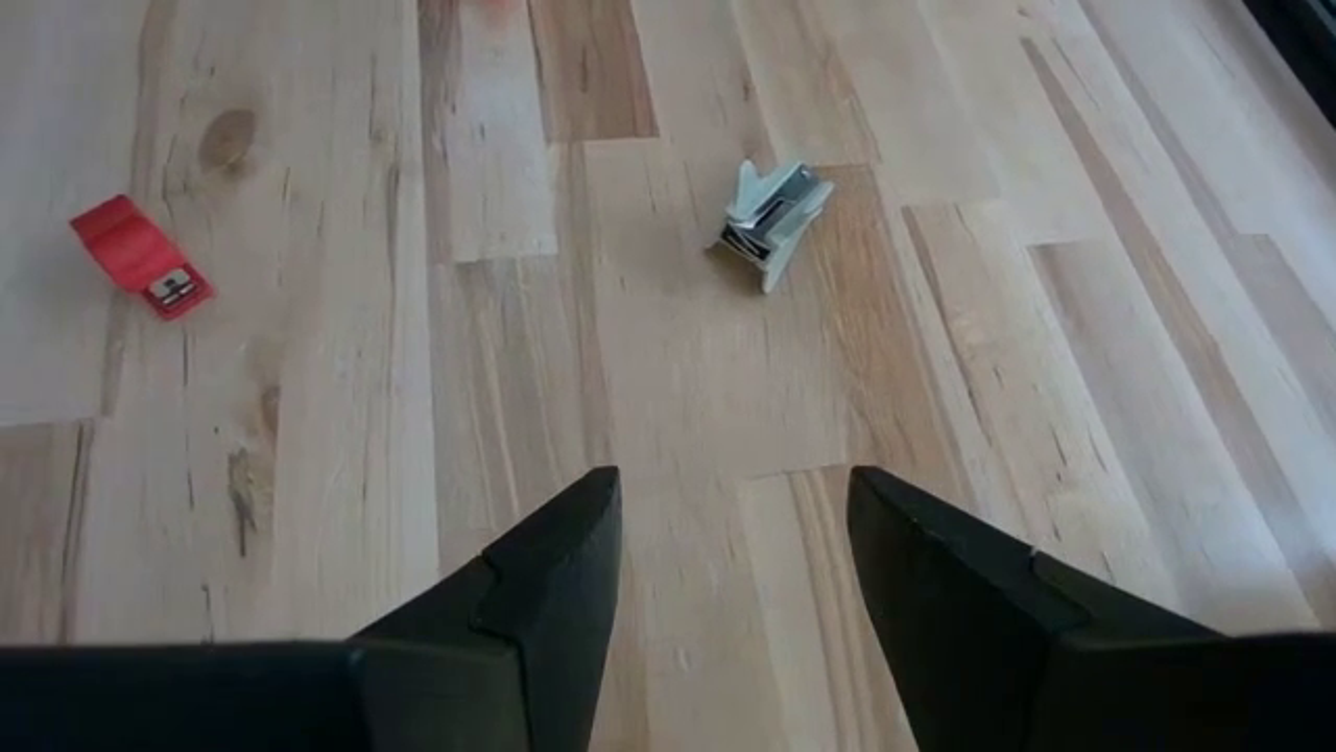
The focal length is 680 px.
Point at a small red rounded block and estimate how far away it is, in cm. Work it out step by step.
Pixel: (136, 253)
Opposite edges: (116, 283), (163, 236)
Size in pixels = √((163 − 116)² + (283 − 236)²) = 66 px
True size ≈ 1.8 cm
Distance = focal length × true size ÷ size in pixels = 680 × 1.8 ÷ 66 = 18.5 cm
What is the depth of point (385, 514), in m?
0.192
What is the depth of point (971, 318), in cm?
24.5
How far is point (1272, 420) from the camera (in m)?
0.243
